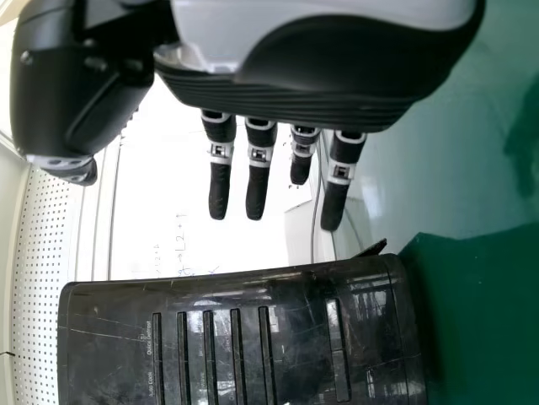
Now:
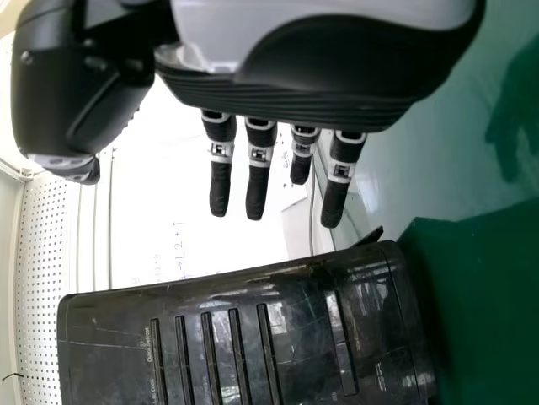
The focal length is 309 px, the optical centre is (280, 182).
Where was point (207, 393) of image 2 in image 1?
[203, 389]
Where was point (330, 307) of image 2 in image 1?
[330, 315]
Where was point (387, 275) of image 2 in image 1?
[388, 287]
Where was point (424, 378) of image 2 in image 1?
[415, 390]
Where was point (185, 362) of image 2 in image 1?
[184, 357]
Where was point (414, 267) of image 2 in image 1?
[415, 282]
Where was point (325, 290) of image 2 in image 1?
[326, 298]
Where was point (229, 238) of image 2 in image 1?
[231, 234]
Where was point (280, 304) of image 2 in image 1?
[281, 308]
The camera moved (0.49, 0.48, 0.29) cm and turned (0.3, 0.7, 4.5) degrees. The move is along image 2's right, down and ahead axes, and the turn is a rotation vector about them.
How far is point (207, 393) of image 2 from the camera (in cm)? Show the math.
Match in image 1: (203, 389)
Lens distortion: too large to triangulate
Depth ≈ 15.7 cm
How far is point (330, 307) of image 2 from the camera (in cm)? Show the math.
Match in image 1: (330, 315)
Lens distortion: too large to triangulate
Depth ≈ 18.0 cm
